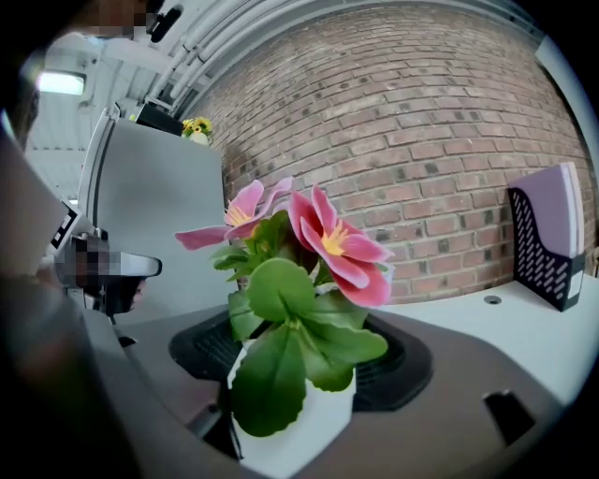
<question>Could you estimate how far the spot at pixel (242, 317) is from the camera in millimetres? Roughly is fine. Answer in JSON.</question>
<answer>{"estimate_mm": 77}</answer>
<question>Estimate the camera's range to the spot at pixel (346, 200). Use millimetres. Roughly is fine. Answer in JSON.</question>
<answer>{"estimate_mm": 437}</answer>
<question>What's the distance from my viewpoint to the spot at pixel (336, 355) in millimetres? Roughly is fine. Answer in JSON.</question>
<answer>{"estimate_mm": 62}</answer>
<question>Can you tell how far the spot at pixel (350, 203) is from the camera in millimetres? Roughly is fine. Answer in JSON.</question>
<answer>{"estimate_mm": 433}</answer>
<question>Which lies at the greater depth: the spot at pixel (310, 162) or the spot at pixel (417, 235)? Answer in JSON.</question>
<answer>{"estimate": "spot at pixel (310, 162)"}</answer>
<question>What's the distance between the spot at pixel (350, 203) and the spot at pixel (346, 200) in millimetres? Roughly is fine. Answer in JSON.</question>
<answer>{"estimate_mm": 15}</answer>
